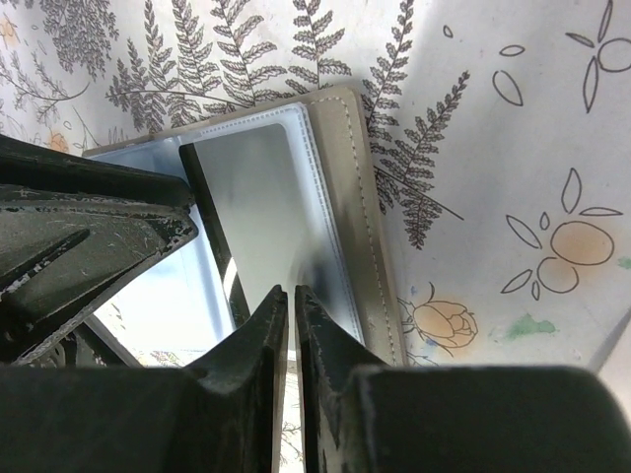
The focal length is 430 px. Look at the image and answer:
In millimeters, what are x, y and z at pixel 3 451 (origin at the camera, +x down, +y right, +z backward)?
(15, -22, -29)

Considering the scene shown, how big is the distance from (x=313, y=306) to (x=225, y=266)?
64 millimetres

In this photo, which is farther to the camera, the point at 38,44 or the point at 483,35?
the point at 38,44

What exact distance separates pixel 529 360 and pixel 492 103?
70mm

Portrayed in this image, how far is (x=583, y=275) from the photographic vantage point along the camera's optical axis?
0.106 meters

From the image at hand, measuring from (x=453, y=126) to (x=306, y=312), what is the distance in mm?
62

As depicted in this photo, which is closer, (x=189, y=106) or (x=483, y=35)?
(x=483, y=35)

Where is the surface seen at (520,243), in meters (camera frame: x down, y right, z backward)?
(0.002, 0.053, -0.112)

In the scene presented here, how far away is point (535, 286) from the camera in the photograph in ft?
0.371

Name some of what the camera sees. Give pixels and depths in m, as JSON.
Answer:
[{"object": "silvery card", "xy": [256, 197], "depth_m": 0.151}]

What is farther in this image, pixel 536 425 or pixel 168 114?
pixel 168 114

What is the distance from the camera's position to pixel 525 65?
0.100m

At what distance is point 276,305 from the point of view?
122 millimetres

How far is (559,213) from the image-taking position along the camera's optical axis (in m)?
0.105

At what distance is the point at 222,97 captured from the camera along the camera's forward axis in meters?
0.152

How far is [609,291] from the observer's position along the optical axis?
0.104 metres

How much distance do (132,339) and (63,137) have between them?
0.122 meters

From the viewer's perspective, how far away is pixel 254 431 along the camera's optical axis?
0.075 metres
